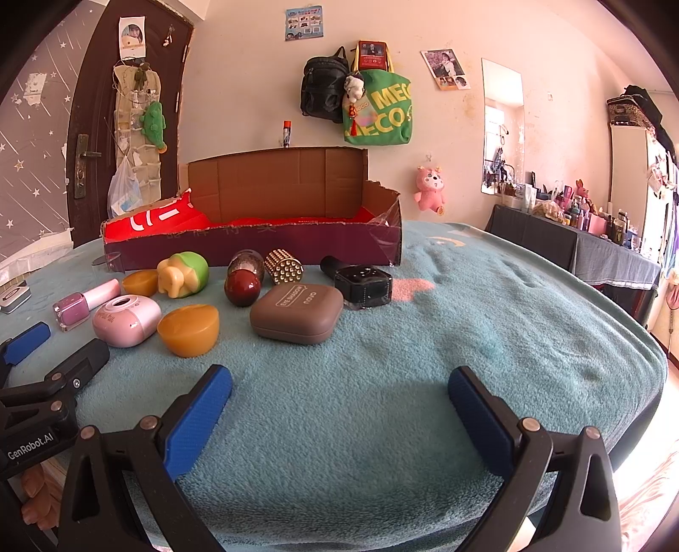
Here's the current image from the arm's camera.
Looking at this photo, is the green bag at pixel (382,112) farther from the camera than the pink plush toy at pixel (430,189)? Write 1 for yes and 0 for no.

0

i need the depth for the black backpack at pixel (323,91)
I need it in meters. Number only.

0.886

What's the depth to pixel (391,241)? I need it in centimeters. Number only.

24.0

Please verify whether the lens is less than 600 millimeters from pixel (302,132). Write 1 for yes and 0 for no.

0

